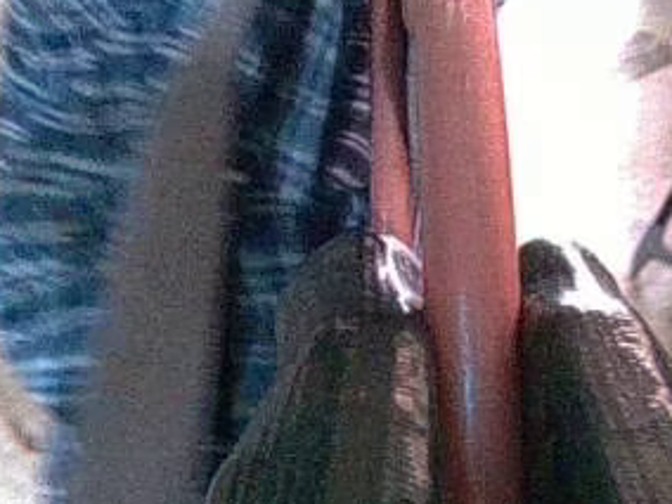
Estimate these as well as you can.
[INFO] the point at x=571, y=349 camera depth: 6.9 cm
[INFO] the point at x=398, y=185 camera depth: 9.4 cm
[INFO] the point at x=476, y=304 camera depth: 7.5 cm
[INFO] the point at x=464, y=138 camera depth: 8.2 cm
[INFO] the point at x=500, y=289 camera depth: 7.7 cm
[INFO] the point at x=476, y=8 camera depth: 8.8 cm
